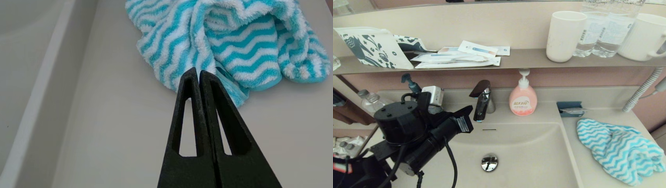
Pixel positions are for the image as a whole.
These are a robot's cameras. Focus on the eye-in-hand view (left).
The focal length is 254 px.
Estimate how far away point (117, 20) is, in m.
0.37
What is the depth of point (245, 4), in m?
0.25
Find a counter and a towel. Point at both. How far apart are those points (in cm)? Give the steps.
Counter: at (118, 141), depth ~ 28.4 cm
Towel: at (228, 23), depth ~ 27.0 cm
Gap in the image plane ~ 17.6 cm
Depth gap = 28.4 - 27.0 = 1.4 cm
Distance = sqrt(gap in the image plane**2 + depth gap**2) = sqrt(17.6**2 + 1.4**2) = 17.7 cm
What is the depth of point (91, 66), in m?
0.33
